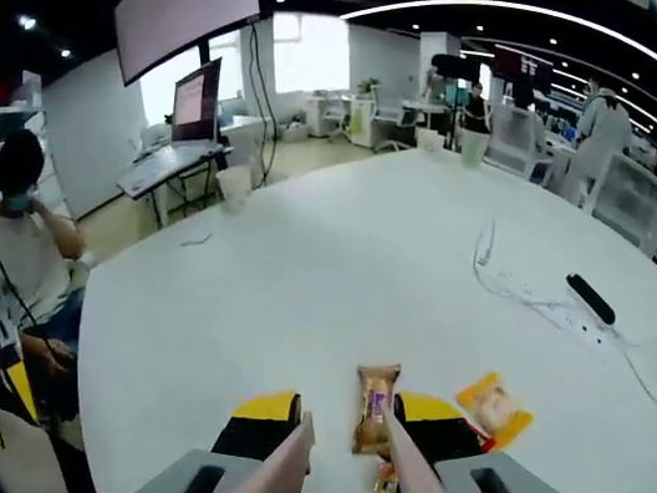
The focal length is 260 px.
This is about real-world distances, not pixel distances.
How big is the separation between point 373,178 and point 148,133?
234.0 centimetres

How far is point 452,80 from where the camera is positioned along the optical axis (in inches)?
112.07

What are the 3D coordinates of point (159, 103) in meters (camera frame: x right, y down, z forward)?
(-2.490, -2.147, 2.871)

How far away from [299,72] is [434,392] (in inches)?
201.95

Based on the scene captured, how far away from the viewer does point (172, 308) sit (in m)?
0.308

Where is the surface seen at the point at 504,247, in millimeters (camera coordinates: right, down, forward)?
(299, -5, 378)

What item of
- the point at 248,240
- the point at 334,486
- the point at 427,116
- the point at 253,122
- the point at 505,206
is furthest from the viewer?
the point at 427,116

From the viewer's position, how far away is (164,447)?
158mm

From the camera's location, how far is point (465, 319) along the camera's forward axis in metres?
0.268

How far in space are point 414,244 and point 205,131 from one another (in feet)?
1.888

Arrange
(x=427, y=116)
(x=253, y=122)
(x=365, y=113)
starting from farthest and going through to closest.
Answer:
(x=365, y=113)
(x=427, y=116)
(x=253, y=122)

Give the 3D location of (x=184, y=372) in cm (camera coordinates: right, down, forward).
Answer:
(-15.8, 13.0, 22.9)

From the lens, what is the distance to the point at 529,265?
1.100 feet

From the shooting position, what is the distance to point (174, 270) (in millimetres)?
375

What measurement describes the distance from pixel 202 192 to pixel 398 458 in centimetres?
281.3

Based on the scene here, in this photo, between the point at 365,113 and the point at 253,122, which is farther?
the point at 365,113

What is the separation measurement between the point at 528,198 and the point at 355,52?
5.224m

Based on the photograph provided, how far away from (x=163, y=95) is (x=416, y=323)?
432.2cm

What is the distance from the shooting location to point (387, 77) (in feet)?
15.636

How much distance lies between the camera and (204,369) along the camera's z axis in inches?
9.23

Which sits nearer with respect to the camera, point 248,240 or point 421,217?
point 248,240

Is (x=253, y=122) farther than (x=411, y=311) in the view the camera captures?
Yes

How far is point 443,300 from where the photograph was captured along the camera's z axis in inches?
11.62
